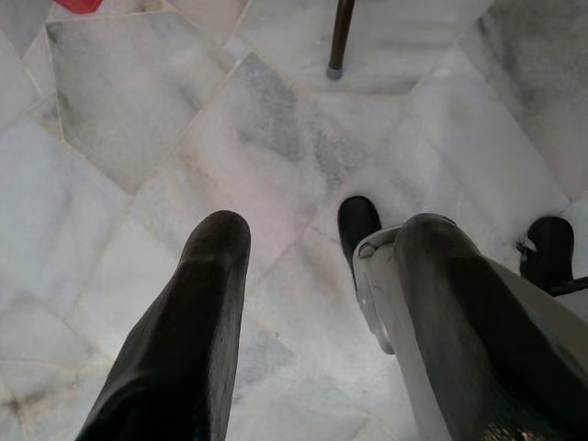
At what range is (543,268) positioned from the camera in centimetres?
58.0

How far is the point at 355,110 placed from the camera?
2.024 ft

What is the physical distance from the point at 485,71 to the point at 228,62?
0.424 meters

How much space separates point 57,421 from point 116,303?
28.7 centimetres

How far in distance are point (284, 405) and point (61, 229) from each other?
20.89 inches

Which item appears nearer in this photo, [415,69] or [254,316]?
[415,69]

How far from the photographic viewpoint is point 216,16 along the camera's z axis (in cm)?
62.4

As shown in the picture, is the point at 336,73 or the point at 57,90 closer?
the point at 336,73

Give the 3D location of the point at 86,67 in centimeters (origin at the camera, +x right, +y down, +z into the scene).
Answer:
(-36.9, -27.3, 66.0)

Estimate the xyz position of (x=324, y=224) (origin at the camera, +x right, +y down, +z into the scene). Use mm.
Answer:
(52, 8, 641)

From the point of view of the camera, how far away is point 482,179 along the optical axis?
23.97 inches

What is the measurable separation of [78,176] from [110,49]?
236 millimetres

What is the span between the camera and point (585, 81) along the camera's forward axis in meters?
0.579

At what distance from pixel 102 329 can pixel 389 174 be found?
60.4cm

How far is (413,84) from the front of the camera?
605 millimetres

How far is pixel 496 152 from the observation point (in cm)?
60.3

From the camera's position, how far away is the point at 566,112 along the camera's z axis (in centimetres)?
58.6

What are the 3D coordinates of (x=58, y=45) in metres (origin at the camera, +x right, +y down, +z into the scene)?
(-0.421, -0.313, 0.662)

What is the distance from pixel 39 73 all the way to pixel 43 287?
39.8 cm

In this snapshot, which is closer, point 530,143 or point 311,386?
point 530,143

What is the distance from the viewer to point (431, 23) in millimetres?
594
